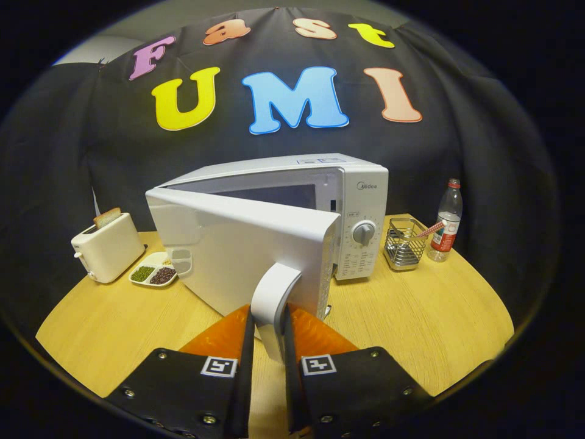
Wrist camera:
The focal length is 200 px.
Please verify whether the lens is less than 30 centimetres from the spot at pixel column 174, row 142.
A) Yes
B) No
B
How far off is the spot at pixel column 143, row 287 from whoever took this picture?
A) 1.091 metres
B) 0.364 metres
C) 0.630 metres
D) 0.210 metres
B
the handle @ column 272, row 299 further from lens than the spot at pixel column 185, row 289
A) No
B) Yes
A
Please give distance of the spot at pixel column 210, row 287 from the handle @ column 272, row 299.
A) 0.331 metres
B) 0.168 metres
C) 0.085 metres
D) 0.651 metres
B
